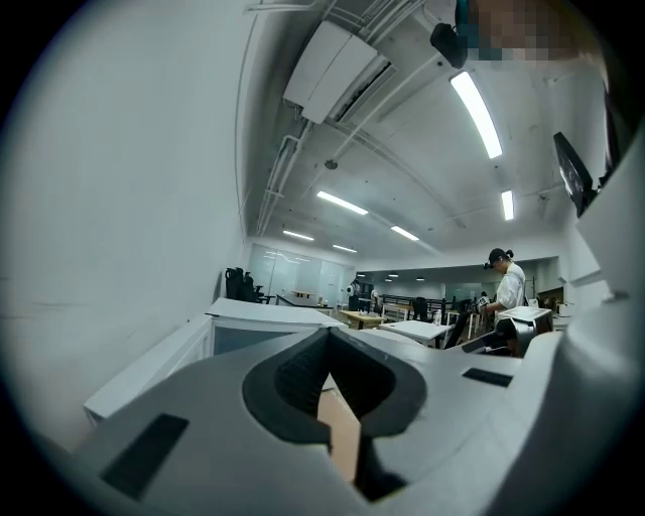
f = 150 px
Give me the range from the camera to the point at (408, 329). about 1.49 meters
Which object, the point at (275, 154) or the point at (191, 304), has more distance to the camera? the point at (275, 154)
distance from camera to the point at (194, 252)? about 0.89 meters
